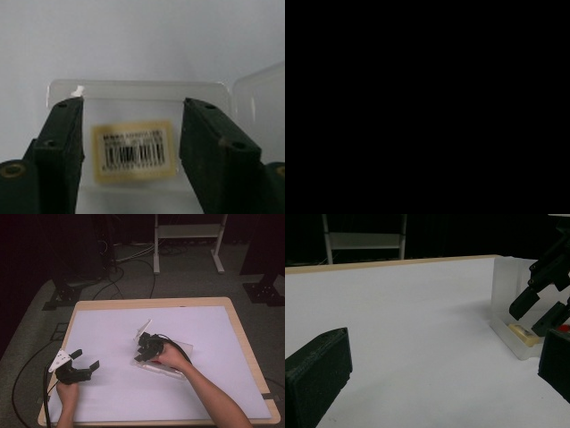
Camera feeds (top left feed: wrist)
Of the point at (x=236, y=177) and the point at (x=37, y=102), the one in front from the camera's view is the point at (x=236, y=177).
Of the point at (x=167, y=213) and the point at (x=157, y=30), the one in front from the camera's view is the point at (x=167, y=213).
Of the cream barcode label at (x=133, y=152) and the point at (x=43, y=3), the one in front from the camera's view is the cream barcode label at (x=133, y=152).
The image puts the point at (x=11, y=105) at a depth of 0.13 m.
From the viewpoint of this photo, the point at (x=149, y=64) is 0.14 m away.
